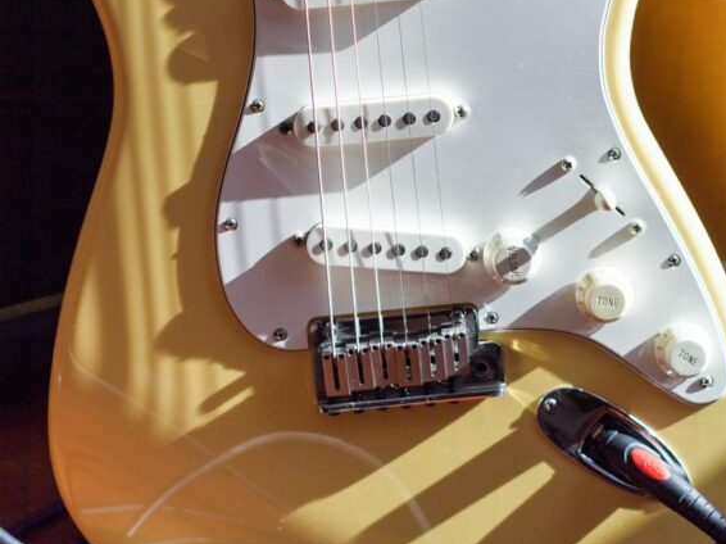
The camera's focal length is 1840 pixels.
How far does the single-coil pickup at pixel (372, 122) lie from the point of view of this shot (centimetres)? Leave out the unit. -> 79.3
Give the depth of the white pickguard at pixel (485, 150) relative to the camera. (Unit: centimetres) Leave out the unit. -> 80.0
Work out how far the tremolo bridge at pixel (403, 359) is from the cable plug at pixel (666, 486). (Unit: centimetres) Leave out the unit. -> 12.2
